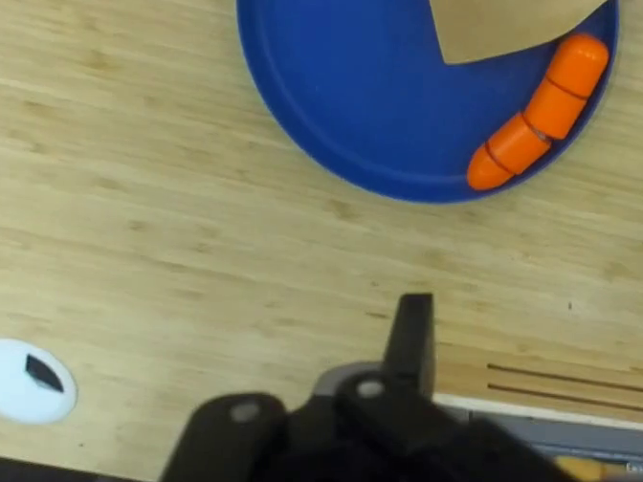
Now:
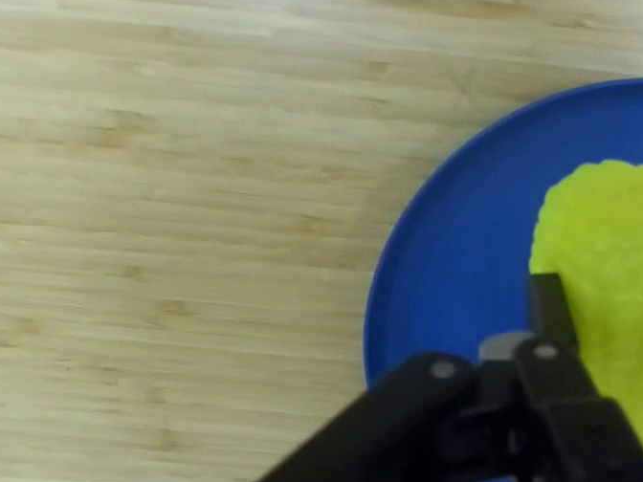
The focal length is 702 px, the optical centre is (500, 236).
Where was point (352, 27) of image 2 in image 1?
out of view
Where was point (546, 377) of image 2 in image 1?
on the gripper
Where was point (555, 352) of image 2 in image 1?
on the gripper
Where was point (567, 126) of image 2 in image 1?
out of view
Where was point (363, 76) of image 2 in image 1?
out of view
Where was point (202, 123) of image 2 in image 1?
out of view
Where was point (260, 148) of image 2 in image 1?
out of view
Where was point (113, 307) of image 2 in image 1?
out of view
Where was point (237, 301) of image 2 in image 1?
out of view
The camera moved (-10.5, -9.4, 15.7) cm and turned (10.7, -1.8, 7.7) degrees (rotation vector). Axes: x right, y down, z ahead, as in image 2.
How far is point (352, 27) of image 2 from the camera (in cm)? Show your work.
In image 1: out of view, so can't triangulate
Estimated depth ≈ 29.2 cm
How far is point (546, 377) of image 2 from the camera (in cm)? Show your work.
In image 1: it moves with the camera, so can't triangulate
Estimated depth ≈ 11.8 cm
